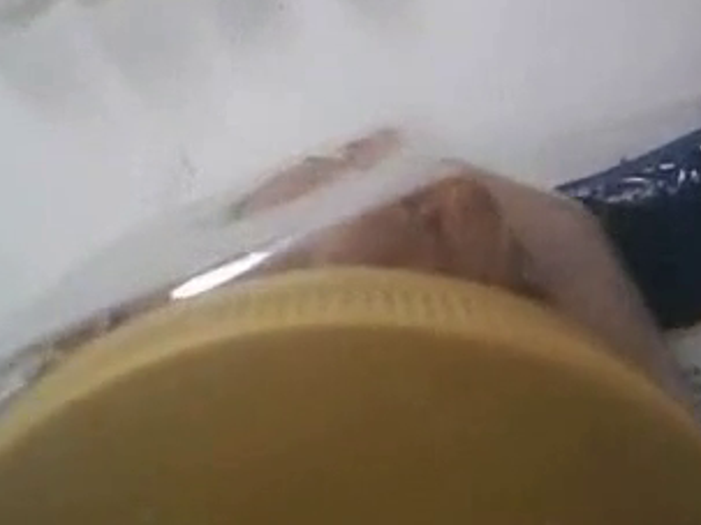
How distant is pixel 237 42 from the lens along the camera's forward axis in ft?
0.80

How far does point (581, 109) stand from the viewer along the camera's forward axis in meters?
0.25

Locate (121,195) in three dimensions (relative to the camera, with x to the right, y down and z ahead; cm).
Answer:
(-5.0, -1.5, 24.6)

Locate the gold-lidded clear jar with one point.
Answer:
(359,463)

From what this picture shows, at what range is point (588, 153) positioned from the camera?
25.0 centimetres

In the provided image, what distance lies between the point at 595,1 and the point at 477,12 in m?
0.03

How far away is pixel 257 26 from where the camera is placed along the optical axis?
0.24 m

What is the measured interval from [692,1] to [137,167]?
4.98 inches

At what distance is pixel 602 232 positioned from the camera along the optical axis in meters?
0.24

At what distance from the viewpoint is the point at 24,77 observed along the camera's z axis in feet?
0.79

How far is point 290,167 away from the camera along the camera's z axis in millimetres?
246

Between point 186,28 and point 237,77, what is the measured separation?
0.01 meters

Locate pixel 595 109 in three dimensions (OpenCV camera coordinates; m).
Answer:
(0.054, -0.034, 0.250)

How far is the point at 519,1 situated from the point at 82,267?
11.1cm

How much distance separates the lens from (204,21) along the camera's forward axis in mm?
241
